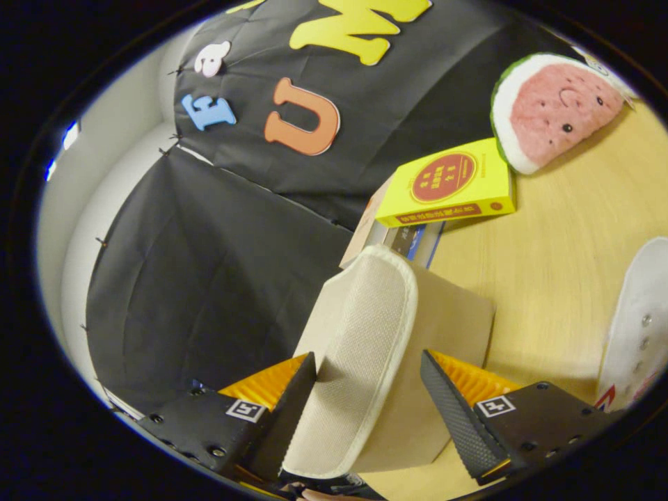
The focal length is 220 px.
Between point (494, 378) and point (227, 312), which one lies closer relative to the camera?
point (494, 378)

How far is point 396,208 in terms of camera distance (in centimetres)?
39.6

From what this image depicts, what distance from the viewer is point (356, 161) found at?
0.721m

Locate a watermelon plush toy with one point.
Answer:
[557,108]

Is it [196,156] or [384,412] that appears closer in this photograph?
[384,412]

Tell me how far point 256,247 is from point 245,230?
0.118 metres

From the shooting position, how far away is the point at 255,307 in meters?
0.992

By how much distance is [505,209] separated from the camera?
23.8 cm

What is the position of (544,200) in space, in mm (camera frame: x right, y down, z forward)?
(267, -80, 186)

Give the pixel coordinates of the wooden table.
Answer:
[567, 278]

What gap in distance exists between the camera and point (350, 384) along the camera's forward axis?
12.3 centimetres

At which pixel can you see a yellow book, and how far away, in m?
(452,184), 0.309 m

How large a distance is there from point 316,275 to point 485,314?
0.861 meters

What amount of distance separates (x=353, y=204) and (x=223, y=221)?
681mm

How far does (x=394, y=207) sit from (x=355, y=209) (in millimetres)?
544

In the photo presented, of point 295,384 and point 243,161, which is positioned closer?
point 295,384

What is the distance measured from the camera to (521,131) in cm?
16.2

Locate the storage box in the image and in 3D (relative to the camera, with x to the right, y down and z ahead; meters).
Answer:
(437,343), at (0.081, 0.087, 0.153)

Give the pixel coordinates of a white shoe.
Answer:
(647,323)

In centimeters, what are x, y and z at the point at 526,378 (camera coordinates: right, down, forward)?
(16.4, 13.4, 10.8)

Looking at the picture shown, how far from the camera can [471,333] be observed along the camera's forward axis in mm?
173

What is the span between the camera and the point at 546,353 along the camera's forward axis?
10.5 cm
